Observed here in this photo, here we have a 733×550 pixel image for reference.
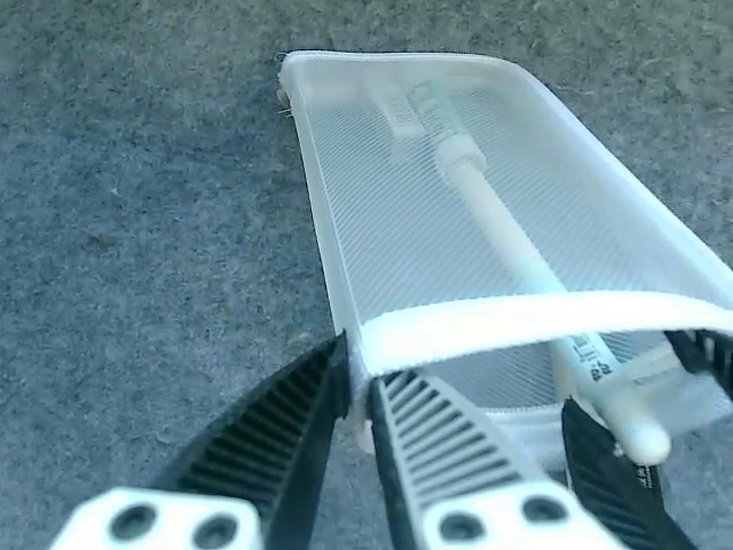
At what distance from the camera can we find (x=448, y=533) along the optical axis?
7.1 centimetres

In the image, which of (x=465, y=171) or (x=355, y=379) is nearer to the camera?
(x=355, y=379)

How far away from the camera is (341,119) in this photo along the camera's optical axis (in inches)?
10.03

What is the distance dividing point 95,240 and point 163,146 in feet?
0.206

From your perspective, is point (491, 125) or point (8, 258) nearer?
point (491, 125)

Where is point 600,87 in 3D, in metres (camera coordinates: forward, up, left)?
(0.275, 0.099, -0.124)

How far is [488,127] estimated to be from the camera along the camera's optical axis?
25.0 centimetres

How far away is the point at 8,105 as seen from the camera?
0.294 m

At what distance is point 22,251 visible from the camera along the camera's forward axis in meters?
0.284

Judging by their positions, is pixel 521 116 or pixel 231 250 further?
pixel 231 250

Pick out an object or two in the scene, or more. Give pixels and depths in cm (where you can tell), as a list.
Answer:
- white pen (493,218): 20.1 cm
- translucent mesh pouch (389,206)

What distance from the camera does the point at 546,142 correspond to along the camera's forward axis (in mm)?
235

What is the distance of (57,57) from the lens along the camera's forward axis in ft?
0.968

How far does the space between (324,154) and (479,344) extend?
148 millimetres

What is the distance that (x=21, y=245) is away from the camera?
0.932 ft

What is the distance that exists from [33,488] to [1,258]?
12.4 cm

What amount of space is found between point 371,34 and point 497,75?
7.4 centimetres

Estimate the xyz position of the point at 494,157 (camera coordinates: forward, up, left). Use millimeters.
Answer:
(235, 53, -58)
